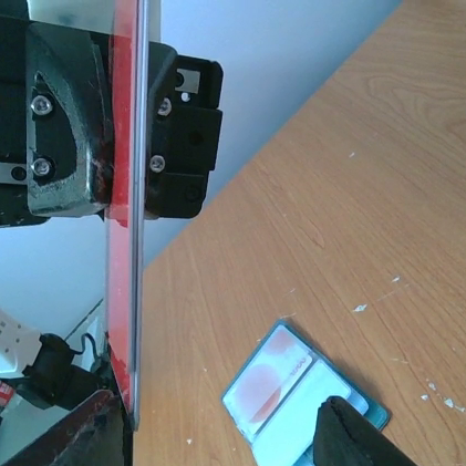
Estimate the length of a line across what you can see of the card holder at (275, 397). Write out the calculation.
True size ≈ 9.8 cm
Edge pixels: (256, 461), (337, 369)
Size in the image = √((337 - 256)² + (461 - 369)²) = 123 px
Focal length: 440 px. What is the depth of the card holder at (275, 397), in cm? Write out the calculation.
Depth = focal length × true size / size in the image = 440 × 9.8 / 123 = 35.1 cm
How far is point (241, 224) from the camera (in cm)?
63.1
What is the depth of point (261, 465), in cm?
33.8
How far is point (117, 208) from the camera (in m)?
0.099
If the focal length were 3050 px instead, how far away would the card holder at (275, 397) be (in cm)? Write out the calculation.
Depth = focal length × true size / size in the image = 3050 × 9.8 / 123 = 243.0 cm
